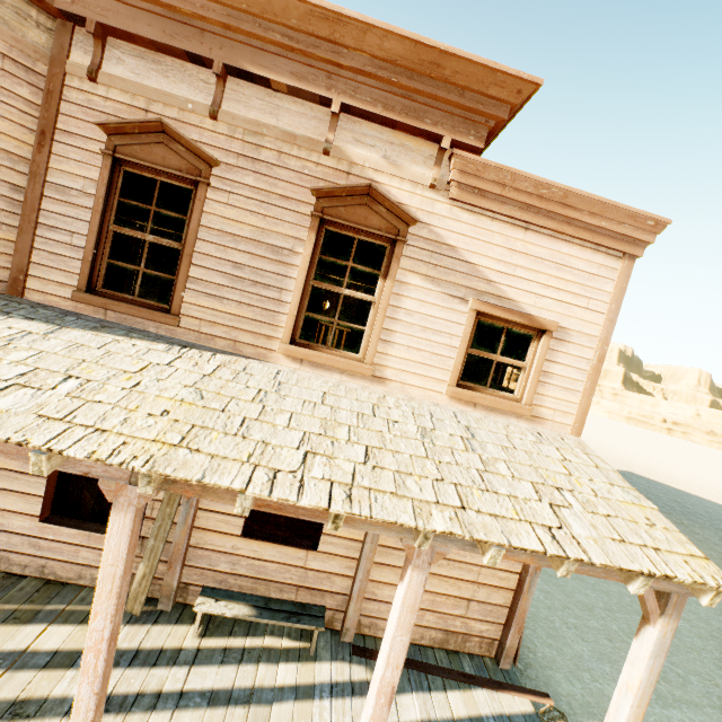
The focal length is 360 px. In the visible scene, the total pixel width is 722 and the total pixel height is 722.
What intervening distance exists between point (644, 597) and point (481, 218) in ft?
14.5

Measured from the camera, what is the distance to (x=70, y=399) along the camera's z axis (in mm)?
2930

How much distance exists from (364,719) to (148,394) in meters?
3.50

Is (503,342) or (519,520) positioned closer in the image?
(519,520)

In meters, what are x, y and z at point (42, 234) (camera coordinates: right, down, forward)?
(-3.86, -1.54, 4.37)

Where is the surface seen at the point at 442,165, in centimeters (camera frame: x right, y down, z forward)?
(106, -253, 467)

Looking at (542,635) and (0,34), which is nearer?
(0,34)

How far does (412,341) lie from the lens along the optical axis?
4859 mm

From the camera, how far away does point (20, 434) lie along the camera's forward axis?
96.7 inches

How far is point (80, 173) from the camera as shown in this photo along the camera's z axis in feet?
14.2

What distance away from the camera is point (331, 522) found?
2732mm

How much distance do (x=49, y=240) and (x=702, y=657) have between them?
13.5 meters

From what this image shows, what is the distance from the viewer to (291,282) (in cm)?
466

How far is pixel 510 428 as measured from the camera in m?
4.83

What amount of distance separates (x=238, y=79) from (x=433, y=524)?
5.34 meters

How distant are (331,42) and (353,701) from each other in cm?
759

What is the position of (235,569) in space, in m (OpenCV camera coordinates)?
(-1.73, 2.86, 4.96)

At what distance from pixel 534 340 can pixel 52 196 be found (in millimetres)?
6408

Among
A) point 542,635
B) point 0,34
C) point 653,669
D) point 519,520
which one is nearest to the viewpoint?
point 519,520

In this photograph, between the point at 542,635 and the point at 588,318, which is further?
the point at 542,635

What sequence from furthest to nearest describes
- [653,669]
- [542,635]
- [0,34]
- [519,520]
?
1. [542,635]
2. [0,34]
3. [653,669]
4. [519,520]

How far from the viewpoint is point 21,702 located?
342 centimetres

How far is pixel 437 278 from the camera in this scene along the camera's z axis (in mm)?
4805
